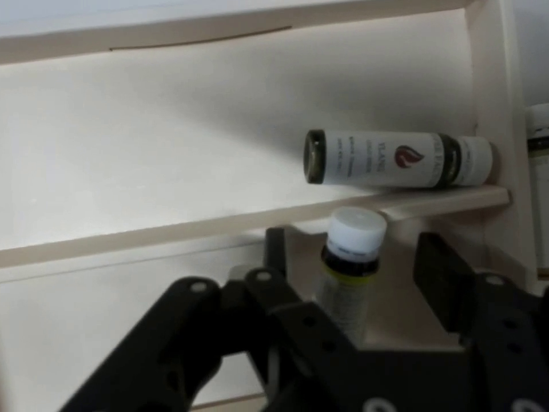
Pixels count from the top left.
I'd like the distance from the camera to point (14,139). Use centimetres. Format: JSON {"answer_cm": 18.5}
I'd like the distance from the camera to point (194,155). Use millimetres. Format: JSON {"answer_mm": 191}
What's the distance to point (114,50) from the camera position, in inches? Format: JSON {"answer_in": 7.2}
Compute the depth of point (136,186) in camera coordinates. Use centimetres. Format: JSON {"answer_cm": 19.1}
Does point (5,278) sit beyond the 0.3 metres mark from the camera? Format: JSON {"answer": false}
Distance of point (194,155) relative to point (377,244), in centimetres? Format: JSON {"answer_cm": 9.0}
